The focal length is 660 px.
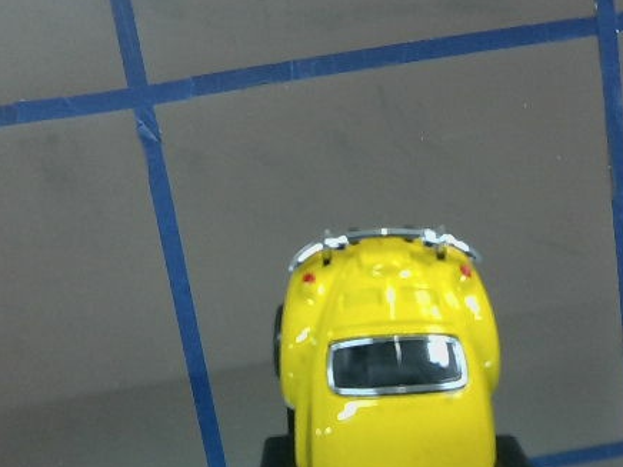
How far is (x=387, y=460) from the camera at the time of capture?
0.409 ft

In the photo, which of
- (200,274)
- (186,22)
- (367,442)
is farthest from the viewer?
(200,274)

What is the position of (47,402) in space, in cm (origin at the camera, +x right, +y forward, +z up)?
(-14.1, 36.3, -9.1)

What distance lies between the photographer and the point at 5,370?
0.360 meters

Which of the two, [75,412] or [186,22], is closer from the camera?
[186,22]

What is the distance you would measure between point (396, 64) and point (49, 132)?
0.580 feet

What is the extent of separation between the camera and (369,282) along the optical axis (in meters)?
0.139

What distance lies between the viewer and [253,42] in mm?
330

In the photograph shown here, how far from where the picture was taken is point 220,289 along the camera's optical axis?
1.154 feet

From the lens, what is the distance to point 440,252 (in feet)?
0.484

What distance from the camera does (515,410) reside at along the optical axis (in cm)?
36.3

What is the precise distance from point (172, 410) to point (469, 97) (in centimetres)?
22.8

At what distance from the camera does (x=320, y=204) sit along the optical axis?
0.344m

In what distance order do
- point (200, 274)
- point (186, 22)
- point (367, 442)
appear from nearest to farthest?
1. point (367, 442)
2. point (186, 22)
3. point (200, 274)

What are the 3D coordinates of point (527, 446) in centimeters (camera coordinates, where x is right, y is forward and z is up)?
(12.1, 36.7, -11.9)

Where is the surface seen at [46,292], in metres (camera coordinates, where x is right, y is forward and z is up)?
(-0.138, 0.353, -0.031)

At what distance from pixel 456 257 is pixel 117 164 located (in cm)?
23.6

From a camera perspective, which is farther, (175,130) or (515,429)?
(515,429)

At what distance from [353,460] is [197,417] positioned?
0.839ft

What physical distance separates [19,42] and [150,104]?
69mm

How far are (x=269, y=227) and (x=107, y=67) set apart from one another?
0.368 feet

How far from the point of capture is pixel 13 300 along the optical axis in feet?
1.160
